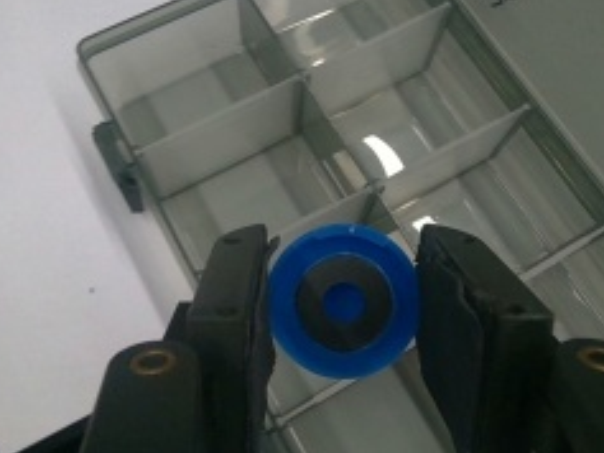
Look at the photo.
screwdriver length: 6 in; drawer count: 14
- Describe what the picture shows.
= Two black gripper fingers hold a round object with coloured rings above a clear plastic box divided into compartments on a white surface.
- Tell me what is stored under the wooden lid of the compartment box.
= No wooden lid is visible; the box is clear plastic.
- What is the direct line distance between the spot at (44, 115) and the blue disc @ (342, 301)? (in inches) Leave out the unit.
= 7.5
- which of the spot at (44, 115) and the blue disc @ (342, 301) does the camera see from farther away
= spot at (44, 115)
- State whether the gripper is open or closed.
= Partly open, around an object.
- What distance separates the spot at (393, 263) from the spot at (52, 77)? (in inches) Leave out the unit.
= 8.0
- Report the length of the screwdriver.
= The screwdriver is 6 in long.
